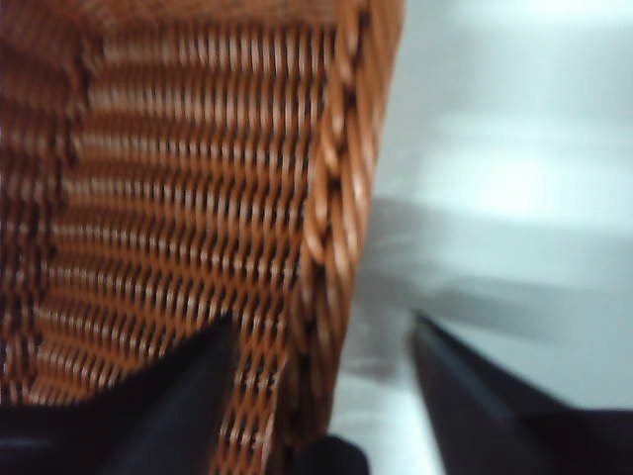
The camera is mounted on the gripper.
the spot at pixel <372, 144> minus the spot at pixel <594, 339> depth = -0.026 metres
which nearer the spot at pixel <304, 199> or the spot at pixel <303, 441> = the spot at pixel <303, 441>
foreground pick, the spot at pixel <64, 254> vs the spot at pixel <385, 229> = the spot at pixel <385, 229>
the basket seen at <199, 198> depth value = 0.192 metres
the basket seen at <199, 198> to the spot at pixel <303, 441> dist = 0.114 metres
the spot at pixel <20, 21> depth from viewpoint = 0.199 metres
